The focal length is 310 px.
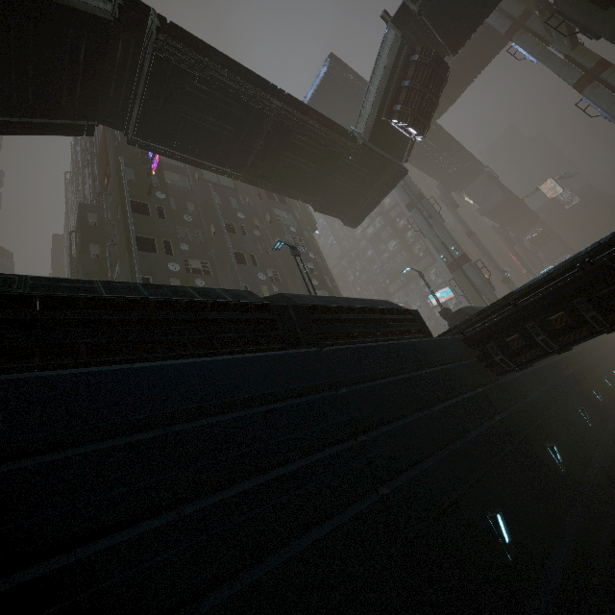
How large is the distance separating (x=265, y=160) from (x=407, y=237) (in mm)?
44453

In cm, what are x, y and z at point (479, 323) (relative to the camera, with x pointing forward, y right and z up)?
(1155, 645, -60)

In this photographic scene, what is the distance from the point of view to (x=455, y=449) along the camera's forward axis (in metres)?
7.21

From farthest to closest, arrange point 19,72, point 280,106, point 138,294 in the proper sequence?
point 280,106 → point 19,72 → point 138,294

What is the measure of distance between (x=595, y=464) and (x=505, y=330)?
7640 millimetres

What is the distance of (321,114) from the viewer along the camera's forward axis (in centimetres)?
1825

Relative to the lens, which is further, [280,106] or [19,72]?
[280,106]

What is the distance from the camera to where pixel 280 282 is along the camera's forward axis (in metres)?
25.4

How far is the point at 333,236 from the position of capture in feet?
223

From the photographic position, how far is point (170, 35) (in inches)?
506

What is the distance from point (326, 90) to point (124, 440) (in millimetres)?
36771

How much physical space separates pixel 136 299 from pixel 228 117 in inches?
565

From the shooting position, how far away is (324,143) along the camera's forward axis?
19094 millimetres

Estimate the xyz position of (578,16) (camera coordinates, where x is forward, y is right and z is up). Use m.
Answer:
(16.78, 14.81, 15.86)

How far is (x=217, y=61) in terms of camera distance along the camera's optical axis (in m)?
14.2

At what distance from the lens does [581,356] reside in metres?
21.3

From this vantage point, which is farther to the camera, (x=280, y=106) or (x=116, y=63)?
(x=280, y=106)

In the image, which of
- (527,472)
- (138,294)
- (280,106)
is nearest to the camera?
(138,294)

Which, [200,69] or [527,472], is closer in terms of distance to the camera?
[527,472]

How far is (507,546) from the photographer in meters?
6.72

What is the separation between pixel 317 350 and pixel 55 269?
65490 mm

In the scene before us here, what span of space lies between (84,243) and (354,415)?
73.0 feet

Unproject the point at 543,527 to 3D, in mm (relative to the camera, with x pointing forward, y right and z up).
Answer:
(7891, 6054, -5634)
